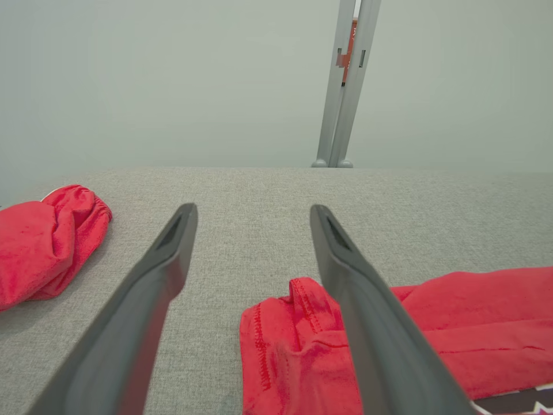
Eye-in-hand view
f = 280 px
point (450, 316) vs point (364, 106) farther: point (364, 106)
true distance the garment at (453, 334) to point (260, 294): 5.2 in
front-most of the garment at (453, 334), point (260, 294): the garment at (453, 334)
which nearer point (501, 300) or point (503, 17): point (501, 300)
